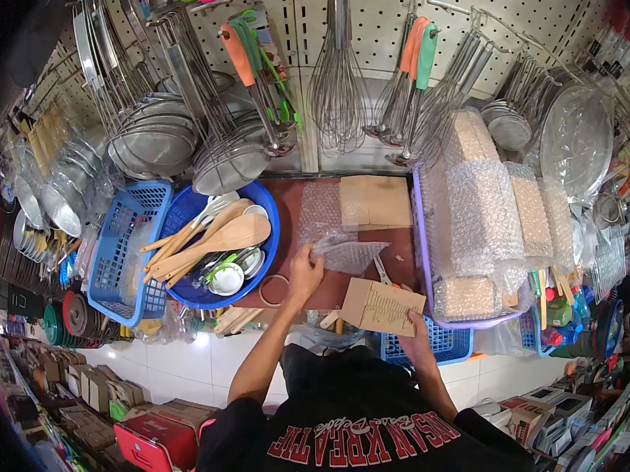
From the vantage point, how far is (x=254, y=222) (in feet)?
1.975

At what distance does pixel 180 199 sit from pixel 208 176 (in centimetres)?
24.5

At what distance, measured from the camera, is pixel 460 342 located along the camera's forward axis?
2.696 ft

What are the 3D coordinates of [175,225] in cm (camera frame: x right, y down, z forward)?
(-38.4, -2.9, 58.5)

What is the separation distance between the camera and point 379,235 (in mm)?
660

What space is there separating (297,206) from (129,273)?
0.617 meters

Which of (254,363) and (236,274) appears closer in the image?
(254,363)

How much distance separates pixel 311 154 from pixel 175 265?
0.453 m

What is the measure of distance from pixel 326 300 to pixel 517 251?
45.5 cm

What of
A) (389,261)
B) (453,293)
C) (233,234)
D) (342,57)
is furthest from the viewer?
(389,261)

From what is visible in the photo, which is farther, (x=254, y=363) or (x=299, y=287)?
(x=299, y=287)

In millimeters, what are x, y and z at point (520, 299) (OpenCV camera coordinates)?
(516, 162, 430)

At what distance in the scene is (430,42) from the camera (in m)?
0.198

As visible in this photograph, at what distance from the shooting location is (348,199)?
2.249 ft

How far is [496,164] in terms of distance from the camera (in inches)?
12.31

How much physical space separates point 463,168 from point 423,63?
0.638 feet

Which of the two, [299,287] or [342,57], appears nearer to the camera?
[342,57]

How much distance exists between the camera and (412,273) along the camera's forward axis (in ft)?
2.001

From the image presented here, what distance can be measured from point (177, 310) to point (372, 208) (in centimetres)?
92.5

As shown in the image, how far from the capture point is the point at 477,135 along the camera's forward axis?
350 mm

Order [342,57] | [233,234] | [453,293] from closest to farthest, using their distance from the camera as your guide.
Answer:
[342,57], [453,293], [233,234]

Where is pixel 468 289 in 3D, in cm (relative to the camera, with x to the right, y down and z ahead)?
(32.2, 11.4, 42.8)

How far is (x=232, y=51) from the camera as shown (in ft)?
0.729
